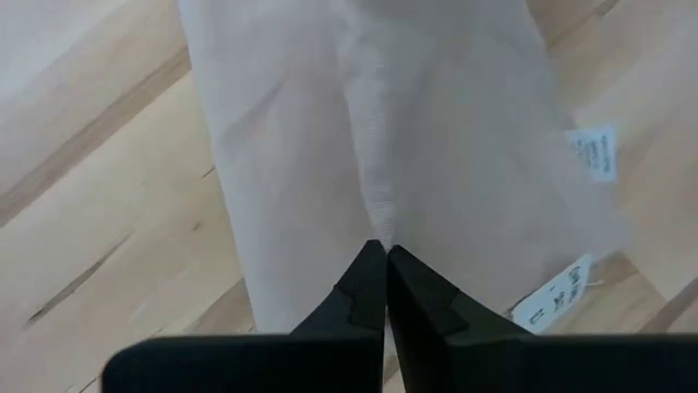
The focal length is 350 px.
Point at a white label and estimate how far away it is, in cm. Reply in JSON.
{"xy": [594, 147], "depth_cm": 16.0}
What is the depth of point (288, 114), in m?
0.16
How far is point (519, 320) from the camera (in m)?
0.16
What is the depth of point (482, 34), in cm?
16.1
